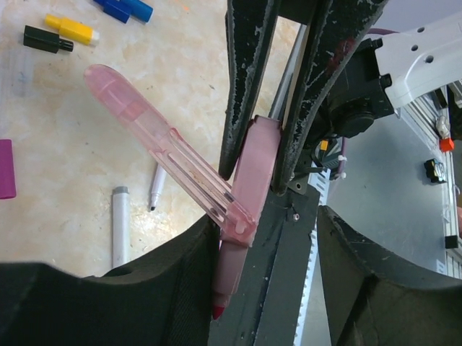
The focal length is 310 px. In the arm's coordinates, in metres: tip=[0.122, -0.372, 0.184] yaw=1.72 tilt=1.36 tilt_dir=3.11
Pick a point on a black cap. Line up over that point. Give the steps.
Black cap: at (42, 40)
Going straight down, the gripper lands at: (147, 257)
Gap right in the image ≈ -0.120 m
Gap up in the image ≈ 0.159 m
Image right, in the arm's axes = (cos(yaw), sin(yaw)) = (cos(1.72), sin(1.72)) = (-0.149, 0.989)
Image up, in the arm's axes = (-sin(yaw), cos(yaw)) = (-0.989, -0.149)
Move = gap right × image right + gap up × image up = -0.120 × (-0.149, 0.989) + 0.159 × (-0.989, -0.149) = (-0.139, -0.142) m
New position = tip + move = (0.122, -0.372) + (-0.139, -0.142) = (-0.017, -0.514) m
Length of the move = √((-0.139)² + (-0.142)²) = 0.199 m
Lined up before moving (within 0.02 m)? 0.199 ≥ 0.02, so no
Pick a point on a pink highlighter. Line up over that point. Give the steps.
Pink highlighter: at (233, 205)
Going straight down, the gripper lands at: (147, 257)
Gap right in the image ≈ -0.035 m, ignoring height (the point only appears right of the landing spot because of the viewpoint)
Gap up in the image ≈ -0.009 m, ignoring height (the point only appears above the landing spot because of the viewpoint)
Image right, in the arm's axes = (cos(yaw), sin(yaw)) = (cos(1.72), sin(1.72)) = (-0.149, 0.989)
Image up, in the arm's axes = (-sin(yaw), cos(yaw)) = (-0.989, -0.149)
Move = gap right × image right + gap up × image up = -0.035 × (-0.149, 0.989) + (-0.009) × (-0.989, -0.149) = (0.014, -0.033) m
New position = tip + move = (0.122, -0.372) + (0.014, -0.033) = (0.136, -0.405) m
Length of the move = √(0.014² + (-0.033)²) = 0.036 m
Lined up before moving (within 0.02 m)? 0.036 ≥ 0.02, so no
